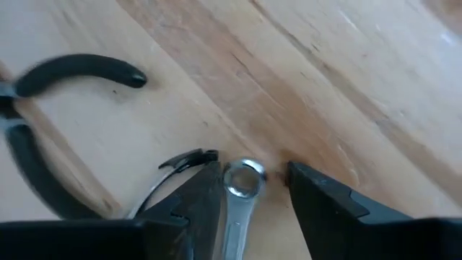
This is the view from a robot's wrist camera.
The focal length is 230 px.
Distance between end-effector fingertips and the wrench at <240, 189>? 1.3 centimetres
